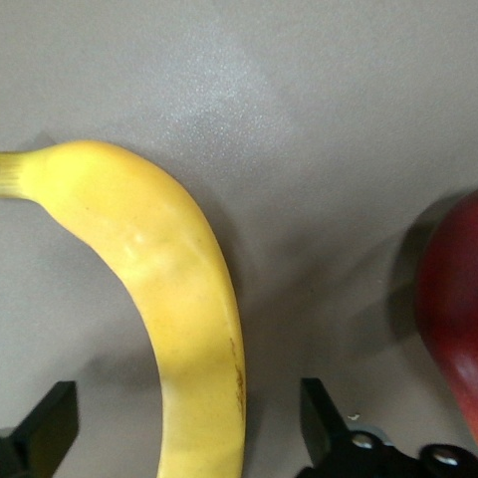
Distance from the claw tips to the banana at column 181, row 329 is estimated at 0.047 m.
